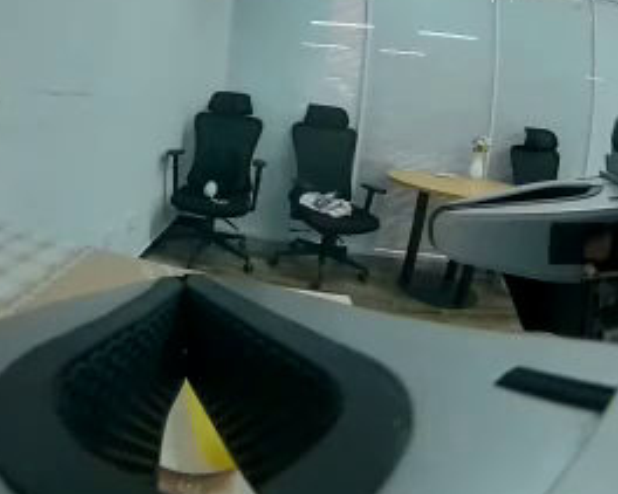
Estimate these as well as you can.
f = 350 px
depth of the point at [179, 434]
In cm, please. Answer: 36.3 cm.
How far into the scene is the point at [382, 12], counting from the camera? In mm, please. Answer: 2441 mm.
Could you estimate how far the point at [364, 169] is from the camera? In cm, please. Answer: 285.9 cm.
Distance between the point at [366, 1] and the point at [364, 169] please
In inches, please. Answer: 52.1 in.
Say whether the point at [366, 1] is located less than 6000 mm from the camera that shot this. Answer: Yes.
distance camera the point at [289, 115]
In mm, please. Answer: 2640 mm.
